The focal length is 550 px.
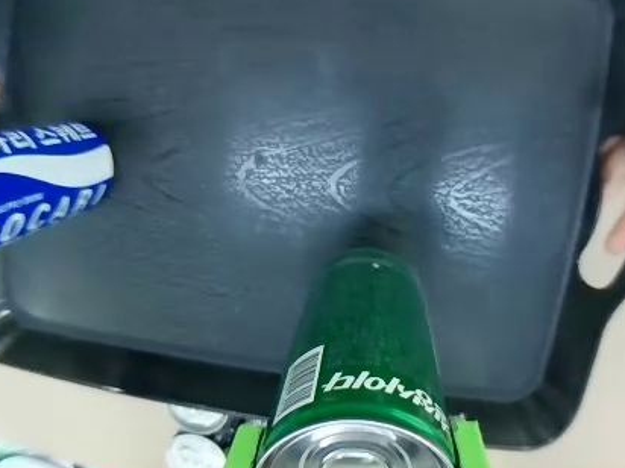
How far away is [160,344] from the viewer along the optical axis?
33.2 centimetres

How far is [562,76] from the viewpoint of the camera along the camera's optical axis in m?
0.264

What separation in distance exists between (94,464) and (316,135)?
51.5 centimetres

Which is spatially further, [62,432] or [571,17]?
[62,432]

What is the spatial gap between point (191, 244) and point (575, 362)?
0.755 ft

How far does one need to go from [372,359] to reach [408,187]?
0.169 metres

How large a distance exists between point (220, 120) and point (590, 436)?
0.474 meters

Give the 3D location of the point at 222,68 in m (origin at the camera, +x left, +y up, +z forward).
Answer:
(0.050, 0.089, 0.288)

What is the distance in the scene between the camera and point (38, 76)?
303mm

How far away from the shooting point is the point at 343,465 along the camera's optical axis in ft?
0.354

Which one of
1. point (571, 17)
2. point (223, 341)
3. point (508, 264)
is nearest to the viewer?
point (571, 17)

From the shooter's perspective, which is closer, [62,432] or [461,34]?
[461,34]

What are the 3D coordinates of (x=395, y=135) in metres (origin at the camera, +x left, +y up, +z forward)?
(-0.042, 0.052, 0.284)

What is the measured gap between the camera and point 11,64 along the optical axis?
30.4cm

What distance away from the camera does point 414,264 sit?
29.8 centimetres

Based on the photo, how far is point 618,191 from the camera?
0.261 meters

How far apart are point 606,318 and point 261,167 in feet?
0.668

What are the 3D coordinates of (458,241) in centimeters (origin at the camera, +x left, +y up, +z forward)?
(-7.9, -0.4, 29.2)

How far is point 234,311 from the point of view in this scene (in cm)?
31.9

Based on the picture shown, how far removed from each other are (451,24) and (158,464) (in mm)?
537

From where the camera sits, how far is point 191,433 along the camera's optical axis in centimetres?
40.8

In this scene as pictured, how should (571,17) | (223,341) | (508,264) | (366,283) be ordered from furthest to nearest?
(223,341) → (508,264) → (571,17) → (366,283)

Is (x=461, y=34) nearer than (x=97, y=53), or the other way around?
(x=461, y=34)
